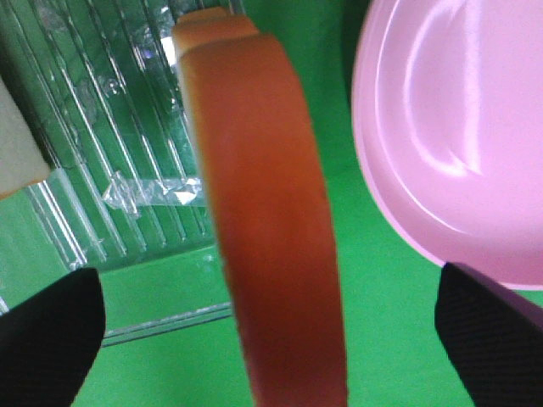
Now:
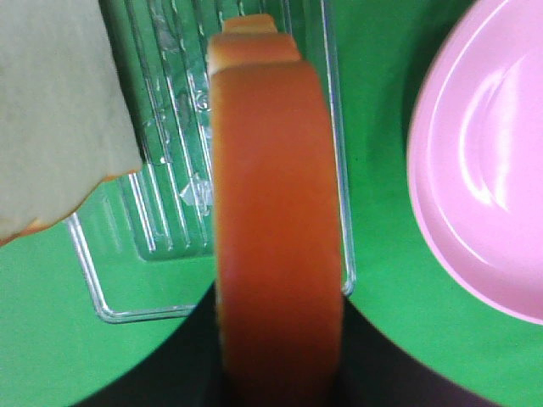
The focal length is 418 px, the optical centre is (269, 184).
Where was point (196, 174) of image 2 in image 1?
[117, 172]
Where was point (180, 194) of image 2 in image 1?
[102, 198]
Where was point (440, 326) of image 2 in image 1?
[413, 299]
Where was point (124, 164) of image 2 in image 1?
[20, 175]
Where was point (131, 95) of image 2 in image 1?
[19, 89]
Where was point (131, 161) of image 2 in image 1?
[32, 169]
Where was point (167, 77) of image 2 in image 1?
[60, 63]
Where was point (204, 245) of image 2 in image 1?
[144, 249]
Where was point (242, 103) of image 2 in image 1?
moved
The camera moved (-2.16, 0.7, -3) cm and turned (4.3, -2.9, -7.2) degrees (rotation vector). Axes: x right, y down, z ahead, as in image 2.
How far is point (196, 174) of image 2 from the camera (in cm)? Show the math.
In image 1: (117, 172)
Lens distortion: small
With the camera's turn undone = (117, 172) rotated by (-4.3, 2.9, 7.2) degrees = (141, 186)
Disparity in x = 141 − 196 = -55 px
Pixels from centre = 141 − 269 = -128 px
Depth = (focal length × move right − pixels from centre × move ahead) ÷ disparity = (418 × (-2.16) − (-128) × (-3)) ÷ (-55) = (-902.88 − 384) ÷ (-55) = -1286.88 ÷ (-55) = 23.4 cm
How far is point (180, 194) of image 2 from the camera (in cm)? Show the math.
In image 1: (102, 198)
Lens distortion: small
With the camera's turn undone = (102, 198) rotated by (-4.3, 2.9, 7.2) degrees = (123, 209)
Disparity in x = 123 − 180 = -57 px
Pixels from centre = 123 − 269 = -146 px
Depth = (focal length × move right − pixels from centre × move ahead) ÷ disparity = (418 × (-2.16) − (-146) × (-3)) ÷ (-57) = (-902.88 − 438) ÷ (-57) = -1340.88 ÷ (-57) = 23.5 cm
